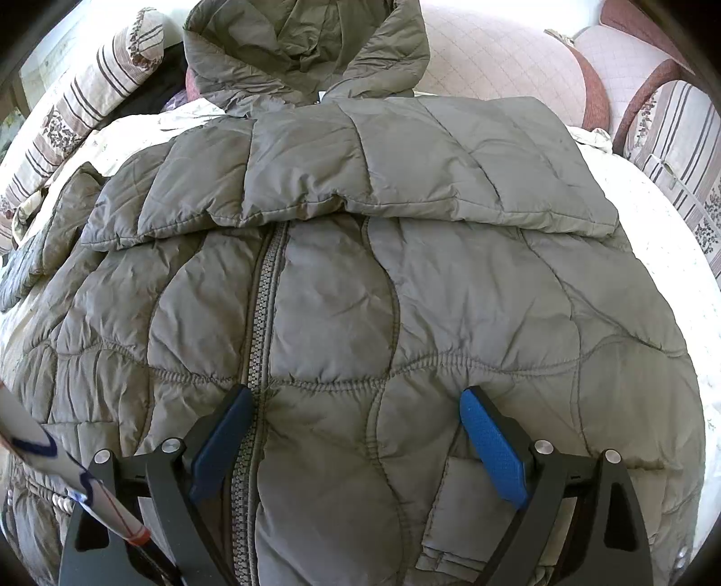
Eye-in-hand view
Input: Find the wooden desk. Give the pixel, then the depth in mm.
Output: I'd need a view that shows the wooden desk, and this one doesn't.
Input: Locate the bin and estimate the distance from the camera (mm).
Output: This photo doesn't show any bin.
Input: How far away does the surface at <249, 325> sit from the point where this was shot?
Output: ~119 millimetres.
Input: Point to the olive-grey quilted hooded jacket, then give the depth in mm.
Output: <360, 293>, 121 millimetres
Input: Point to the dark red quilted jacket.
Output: I don't see any dark red quilted jacket in this image.
